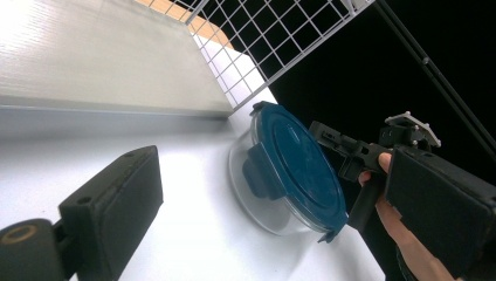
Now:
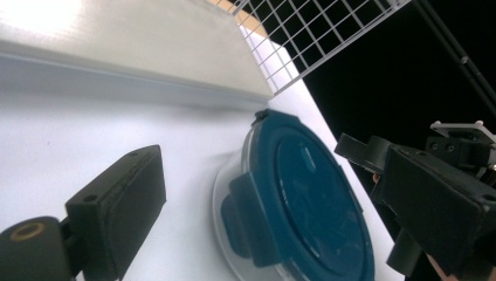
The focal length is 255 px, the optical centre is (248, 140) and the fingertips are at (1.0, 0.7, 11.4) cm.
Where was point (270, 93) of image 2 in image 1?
[230, 108]
